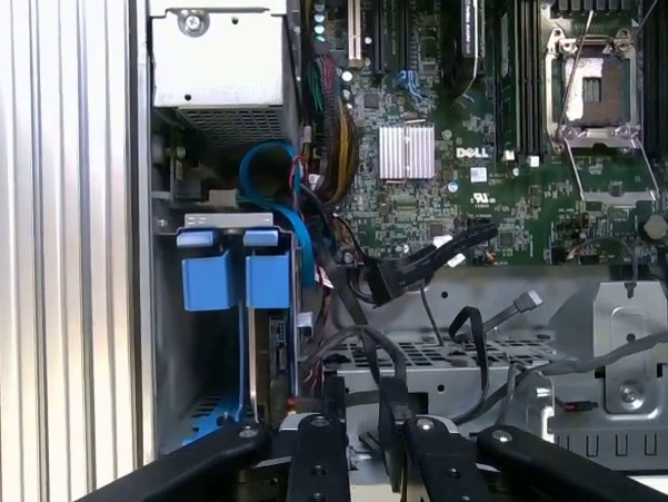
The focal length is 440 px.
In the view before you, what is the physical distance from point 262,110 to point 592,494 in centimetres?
19.6

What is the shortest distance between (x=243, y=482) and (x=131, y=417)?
0.324 metres

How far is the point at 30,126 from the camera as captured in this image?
0.368 meters

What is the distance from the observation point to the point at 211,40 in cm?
21.0

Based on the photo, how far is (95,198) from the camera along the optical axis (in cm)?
37.1

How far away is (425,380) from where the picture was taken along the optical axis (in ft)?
0.909

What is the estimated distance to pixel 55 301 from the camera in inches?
14.55

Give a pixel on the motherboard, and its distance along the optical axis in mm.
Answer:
[472,154], 357 mm

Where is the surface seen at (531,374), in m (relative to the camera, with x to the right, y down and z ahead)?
(0.107, 0.067, 0.236)

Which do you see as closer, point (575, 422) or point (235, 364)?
point (575, 422)

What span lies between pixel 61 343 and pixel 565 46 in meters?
0.486

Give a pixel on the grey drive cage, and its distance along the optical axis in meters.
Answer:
(229, 220), 0.218 meters

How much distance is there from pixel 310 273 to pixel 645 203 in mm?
288

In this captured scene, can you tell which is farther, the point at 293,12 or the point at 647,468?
the point at 647,468

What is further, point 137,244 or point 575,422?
point 575,422

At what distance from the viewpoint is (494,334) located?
0.364 m

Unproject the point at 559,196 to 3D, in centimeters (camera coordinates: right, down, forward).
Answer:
(18.5, -4.5, 36.1)

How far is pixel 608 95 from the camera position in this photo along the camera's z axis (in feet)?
1.178

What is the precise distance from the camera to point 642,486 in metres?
0.084
